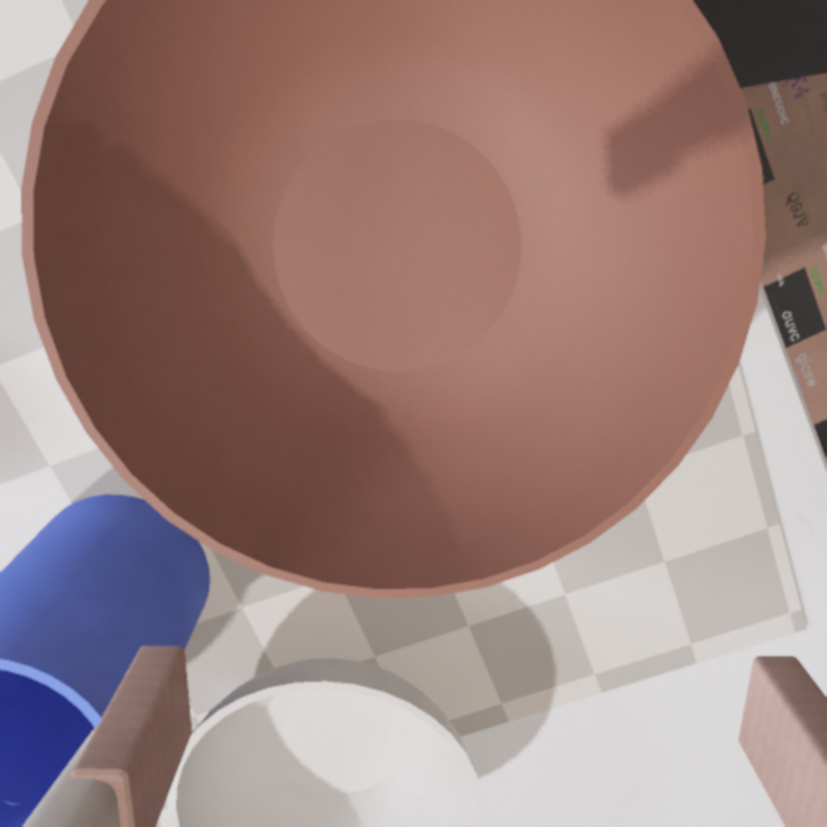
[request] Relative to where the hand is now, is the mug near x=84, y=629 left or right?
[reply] Hmm, left.
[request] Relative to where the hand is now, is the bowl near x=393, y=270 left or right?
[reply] Hmm, left.
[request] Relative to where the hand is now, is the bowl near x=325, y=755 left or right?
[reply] Hmm, left.
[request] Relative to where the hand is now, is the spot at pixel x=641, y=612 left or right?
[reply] Hmm, right.
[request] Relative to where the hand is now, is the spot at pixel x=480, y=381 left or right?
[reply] Hmm, right.
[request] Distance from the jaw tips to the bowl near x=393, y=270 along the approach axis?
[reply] About 5.8 in along the axis.
